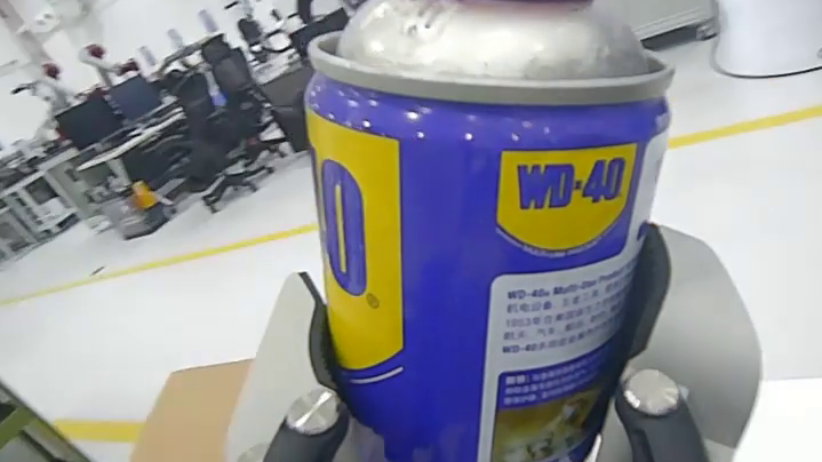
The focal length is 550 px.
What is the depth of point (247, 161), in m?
4.920
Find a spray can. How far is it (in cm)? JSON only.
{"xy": [489, 122], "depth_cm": 7.0}
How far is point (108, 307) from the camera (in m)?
3.563
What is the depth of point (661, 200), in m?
2.031
